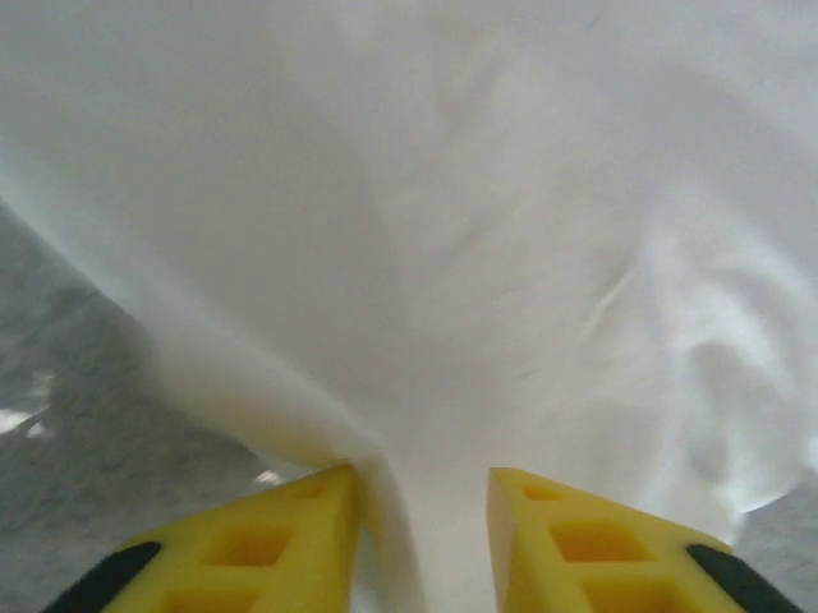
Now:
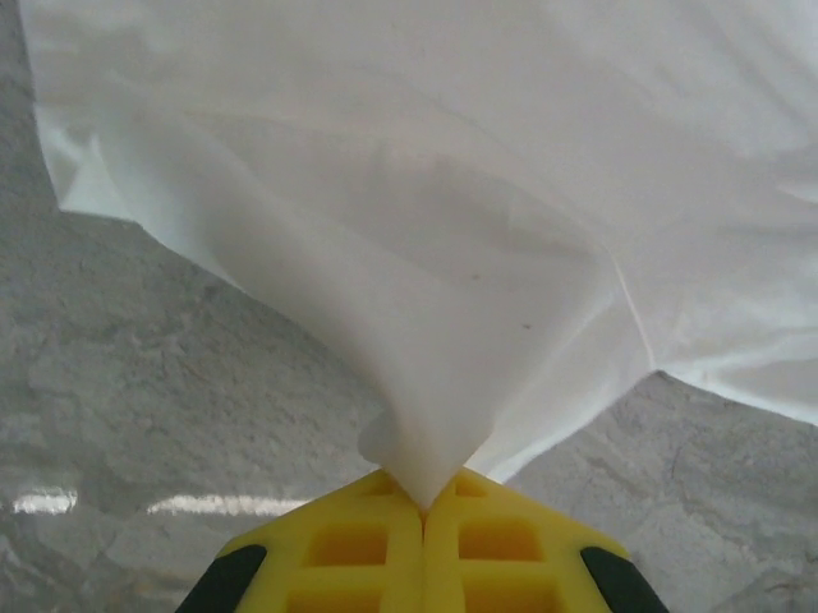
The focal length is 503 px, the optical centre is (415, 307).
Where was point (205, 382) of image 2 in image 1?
[37, 466]
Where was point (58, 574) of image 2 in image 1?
out of view
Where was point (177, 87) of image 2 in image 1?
out of view
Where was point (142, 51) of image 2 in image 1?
out of view
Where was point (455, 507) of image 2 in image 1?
on the gripper
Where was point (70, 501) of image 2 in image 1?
out of view
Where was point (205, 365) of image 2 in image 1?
[40, 436]
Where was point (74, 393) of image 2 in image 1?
out of view
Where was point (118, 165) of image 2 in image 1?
out of view
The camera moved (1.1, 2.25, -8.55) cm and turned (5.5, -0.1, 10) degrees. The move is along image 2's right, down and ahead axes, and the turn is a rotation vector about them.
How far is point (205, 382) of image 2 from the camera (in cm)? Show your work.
Match in image 1: (37, 466)
Lens distortion: small
Without the rotation = (37, 466) rotated by (-5.5, 0.1, -10) degrees = (61, 587)
Disparity in y = 587 - 382 = 205 px
Pixels from centre = 587 - 307 = 280 px
Depth = (focal length × move down - pixels from centre × move ahead) / disparity = (503 × 2.25 - 280 × (-8.55)) / 205 = (1131.75 - (-2394)) / 205 = 3525.75 / 205 = 17.2 cm
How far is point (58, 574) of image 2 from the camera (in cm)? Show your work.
Match in image 1: out of view, so can't triangulate
Estimated depth ≈ 15.7 cm
